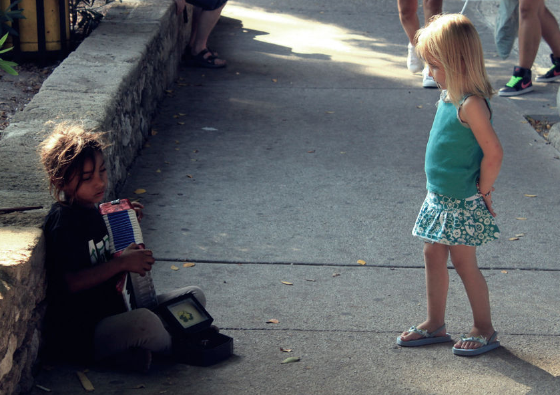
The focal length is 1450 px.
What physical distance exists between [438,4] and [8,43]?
3979mm

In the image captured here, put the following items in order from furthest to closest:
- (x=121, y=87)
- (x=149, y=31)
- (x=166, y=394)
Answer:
(x=149, y=31)
(x=121, y=87)
(x=166, y=394)

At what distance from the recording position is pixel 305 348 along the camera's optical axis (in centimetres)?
629

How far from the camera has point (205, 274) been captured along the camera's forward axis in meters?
7.64

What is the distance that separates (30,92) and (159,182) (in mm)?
1919

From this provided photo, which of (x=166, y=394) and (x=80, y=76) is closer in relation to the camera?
(x=166, y=394)

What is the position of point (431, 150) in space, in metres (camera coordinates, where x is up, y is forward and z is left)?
(0.20, 6.13, -0.64)

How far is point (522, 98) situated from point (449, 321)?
7.29m

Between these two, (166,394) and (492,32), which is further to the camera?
(492,32)

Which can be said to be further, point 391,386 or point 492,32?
point 492,32

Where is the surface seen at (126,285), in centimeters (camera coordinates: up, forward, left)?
(-36, 592, 63)

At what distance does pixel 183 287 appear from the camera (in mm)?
7318

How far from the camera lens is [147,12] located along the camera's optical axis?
13.5 metres

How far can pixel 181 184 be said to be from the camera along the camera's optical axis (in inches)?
391

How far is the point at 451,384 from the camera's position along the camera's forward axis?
18.8 ft

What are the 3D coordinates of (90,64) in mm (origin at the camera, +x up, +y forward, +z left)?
(971, 10564, 1385)

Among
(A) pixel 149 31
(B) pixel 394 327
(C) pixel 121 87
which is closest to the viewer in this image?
(B) pixel 394 327

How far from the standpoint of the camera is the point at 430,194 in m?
6.29

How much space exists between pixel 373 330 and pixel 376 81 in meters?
8.48

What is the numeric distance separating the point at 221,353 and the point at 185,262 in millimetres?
1922

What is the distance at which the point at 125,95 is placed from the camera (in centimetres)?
991

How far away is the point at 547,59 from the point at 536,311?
998 centimetres

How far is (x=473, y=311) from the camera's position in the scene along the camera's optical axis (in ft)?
20.7
